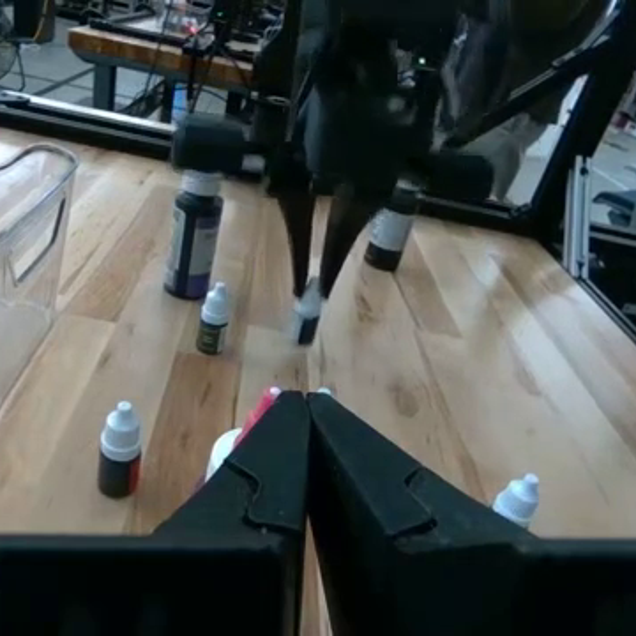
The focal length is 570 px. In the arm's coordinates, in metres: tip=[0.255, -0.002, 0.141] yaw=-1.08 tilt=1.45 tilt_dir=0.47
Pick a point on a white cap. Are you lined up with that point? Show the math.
White cap: at (121, 440)
Going straight down, the gripper lands: below the image
Gap right in the image: about -0.053 m
Gap up in the image: about 0.110 m
Image right, in the arm's axes = (cos(yaw), sin(yaw)) = (cos(-1.08), sin(-1.08)) = (0.471, -0.882)
Image up, in the arm's axes = (-sin(yaw), cos(yaw)) = (0.882, 0.471)
Move = gap right * image right + gap up * image up = -0.053 * (0.471, -0.882) + 0.110 * (0.882, 0.471) = (0.072, 0.099) m
New position = tip + move = (0.255, -0.002) + (0.072, 0.099) = (0.327, 0.097) m
Length of the move = sqrt(0.072^2 + 0.099^2) = 0.122 m
Lined up (within 0.02 m)? 0.122 >= 0.02, so no
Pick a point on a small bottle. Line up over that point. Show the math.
Small bottle: at (198, 204)
Going straight down, the gripper lands: below the image
Gap right in the image: about -0.046 m
Gap up in the image: about 0.301 m
Image right, in the arm's axes = (cos(yaw), sin(yaw)) = (cos(-1.08), sin(-1.08)) = (0.471, -0.882)
Image up, in the arm's axes = (-sin(yaw), cos(yaw)) = (0.882, 0.471)
Move = gap right * image right + gap up * image up = -0.046 * (0.471, -0.882) + 0.301 * (0.882, 0.471) = (0.244, 0.182) m
New position = tip + move = (0.255, -0.002) + (0.244, 0.182) = (0.499, 0.180) m
Length of the move = sqrt(0.244^2 + 0.182^2) = 0.304 m
Lined up to begin with (within 0.02 m)? 0.304 >= 0.02, so no
